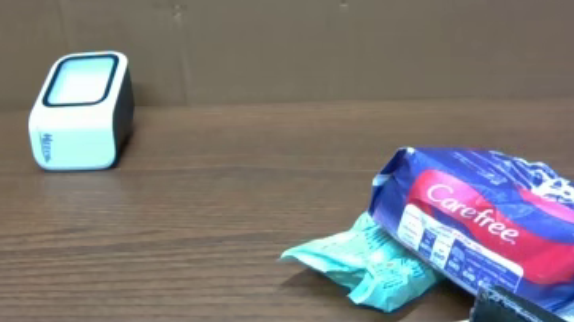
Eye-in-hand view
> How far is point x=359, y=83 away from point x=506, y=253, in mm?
That's roughly 371 mm.
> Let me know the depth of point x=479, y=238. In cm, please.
It's about 29.9 cm away.
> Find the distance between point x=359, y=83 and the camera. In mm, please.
Looks like 631 mm.
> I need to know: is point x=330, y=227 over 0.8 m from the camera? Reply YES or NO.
NO
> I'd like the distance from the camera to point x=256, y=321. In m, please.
It's about 0.340 m away.
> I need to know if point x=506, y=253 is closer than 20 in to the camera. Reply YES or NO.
YES
